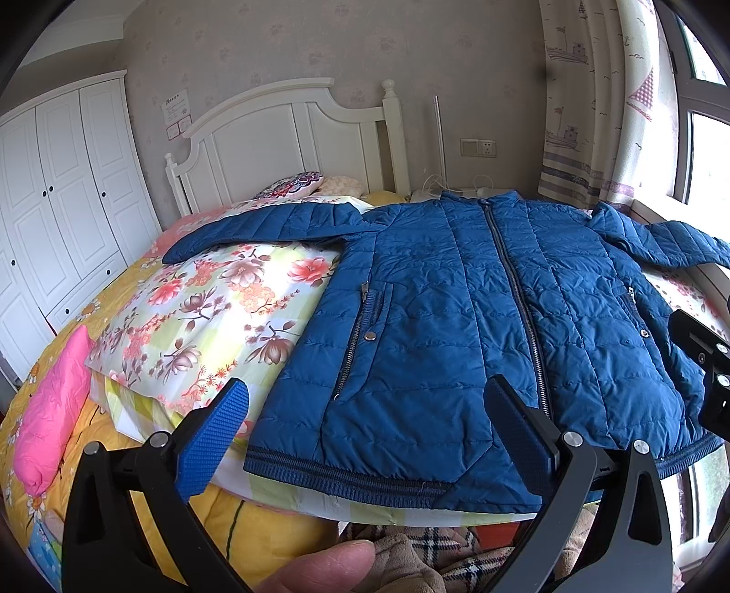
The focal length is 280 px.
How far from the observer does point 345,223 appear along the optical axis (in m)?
0.476

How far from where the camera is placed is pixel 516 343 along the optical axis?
0.241 m

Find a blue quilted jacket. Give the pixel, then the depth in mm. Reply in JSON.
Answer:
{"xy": [456, 319], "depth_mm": 271}

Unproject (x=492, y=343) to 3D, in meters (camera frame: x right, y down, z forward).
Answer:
(0.117, 0.039, 0.244)

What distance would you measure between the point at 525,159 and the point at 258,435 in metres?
1.435

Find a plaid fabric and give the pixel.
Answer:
(438,557)

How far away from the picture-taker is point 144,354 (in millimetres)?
230

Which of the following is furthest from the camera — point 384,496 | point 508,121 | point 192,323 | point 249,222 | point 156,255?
point 156,255

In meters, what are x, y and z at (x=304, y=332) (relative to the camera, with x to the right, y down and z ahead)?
(-0.065, 0.031, 0.285)

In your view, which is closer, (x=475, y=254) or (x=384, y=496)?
(x=384, y=496)

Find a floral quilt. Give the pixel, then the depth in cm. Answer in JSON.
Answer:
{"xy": [219, 310], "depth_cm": 29.0}

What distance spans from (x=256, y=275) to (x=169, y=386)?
7.64 inches

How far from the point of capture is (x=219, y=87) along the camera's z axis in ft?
3.634

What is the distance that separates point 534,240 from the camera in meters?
0.401

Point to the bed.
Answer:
(114,297)

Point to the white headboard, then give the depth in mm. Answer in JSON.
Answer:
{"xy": [283, 132], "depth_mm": 1214}

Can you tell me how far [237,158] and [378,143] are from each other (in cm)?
81.1

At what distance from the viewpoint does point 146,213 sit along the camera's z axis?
1.687m

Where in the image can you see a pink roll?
[50,411]

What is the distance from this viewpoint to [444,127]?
1.077 m

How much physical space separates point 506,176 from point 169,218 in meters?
2.326

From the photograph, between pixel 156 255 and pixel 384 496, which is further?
pixel 156 255

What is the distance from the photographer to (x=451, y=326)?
264 millimetres
